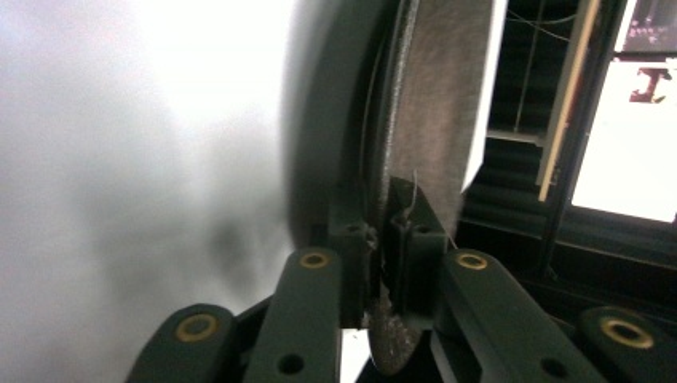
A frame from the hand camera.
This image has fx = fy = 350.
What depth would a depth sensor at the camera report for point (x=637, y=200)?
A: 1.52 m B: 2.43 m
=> A
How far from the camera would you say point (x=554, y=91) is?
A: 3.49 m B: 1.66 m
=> B
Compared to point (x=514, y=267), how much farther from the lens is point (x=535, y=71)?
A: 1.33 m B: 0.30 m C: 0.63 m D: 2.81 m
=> B
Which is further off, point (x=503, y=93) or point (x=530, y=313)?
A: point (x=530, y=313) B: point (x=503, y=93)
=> B
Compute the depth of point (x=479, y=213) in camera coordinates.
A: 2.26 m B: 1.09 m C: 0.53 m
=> A
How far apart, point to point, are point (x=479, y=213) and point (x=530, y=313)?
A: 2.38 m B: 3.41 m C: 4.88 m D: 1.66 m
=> A
